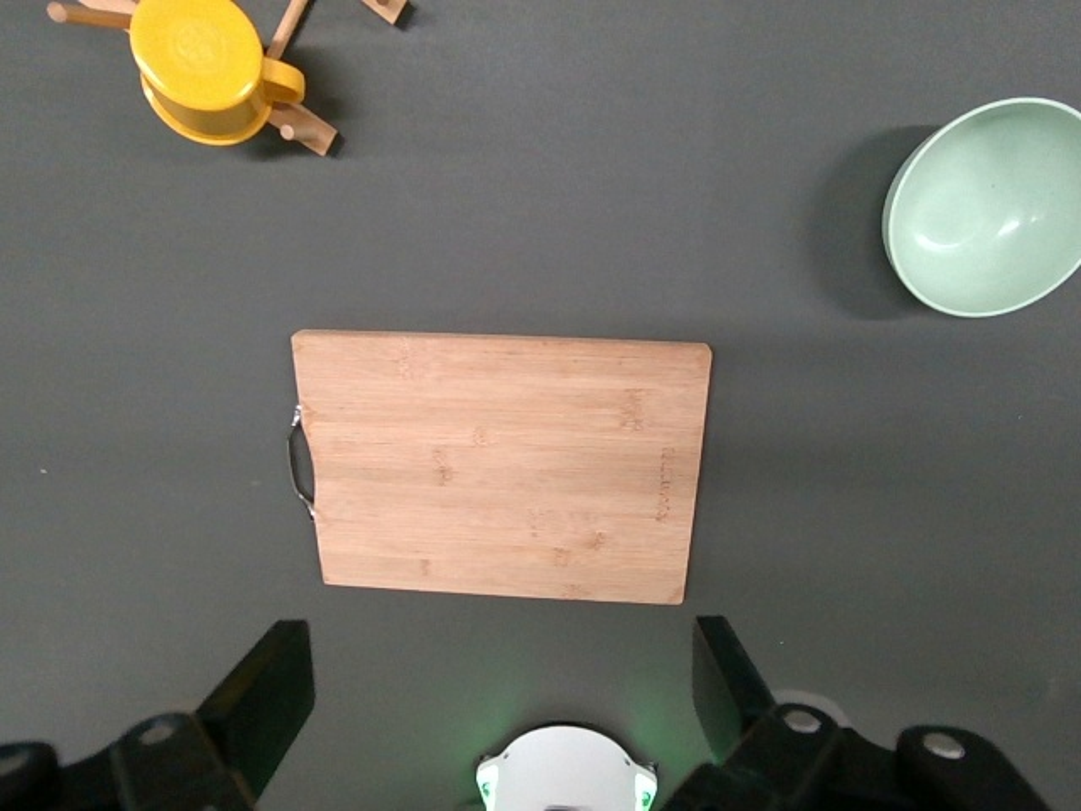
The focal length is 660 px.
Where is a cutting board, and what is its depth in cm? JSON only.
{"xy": [485, 463], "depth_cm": 54.9}
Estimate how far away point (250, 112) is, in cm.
40.8
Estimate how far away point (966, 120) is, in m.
0.404
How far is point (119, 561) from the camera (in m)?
0.626
